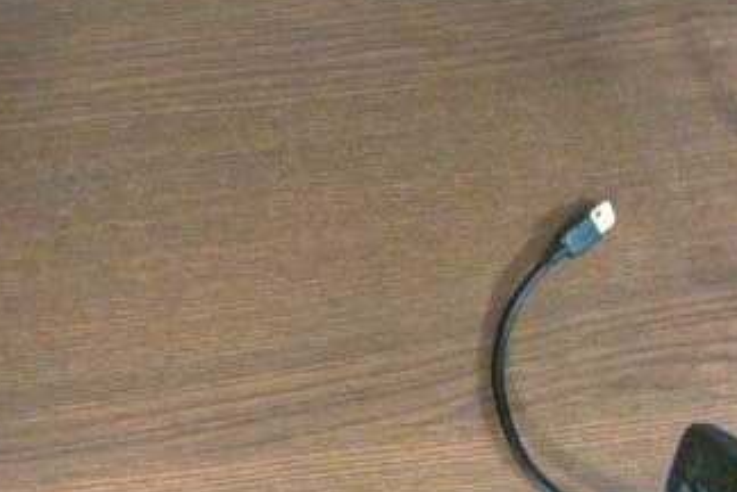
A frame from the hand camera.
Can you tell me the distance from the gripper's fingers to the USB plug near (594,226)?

0.296 m.

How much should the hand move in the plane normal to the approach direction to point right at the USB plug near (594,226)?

Right 0.130 m; down 0.099 m.

